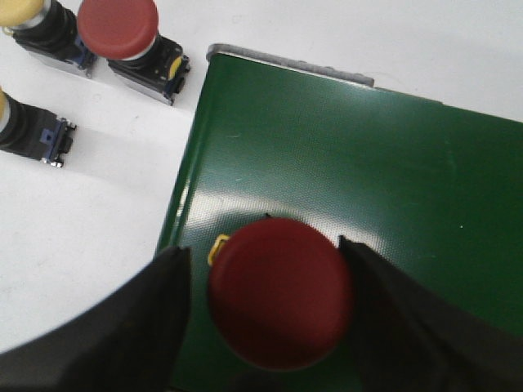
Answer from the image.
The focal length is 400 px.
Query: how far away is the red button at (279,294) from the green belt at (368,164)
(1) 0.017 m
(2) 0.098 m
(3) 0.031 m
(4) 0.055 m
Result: 2
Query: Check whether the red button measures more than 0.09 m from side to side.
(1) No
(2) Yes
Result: 1
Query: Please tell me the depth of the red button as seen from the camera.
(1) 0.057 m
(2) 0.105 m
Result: 2
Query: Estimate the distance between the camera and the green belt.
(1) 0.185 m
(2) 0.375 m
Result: 1
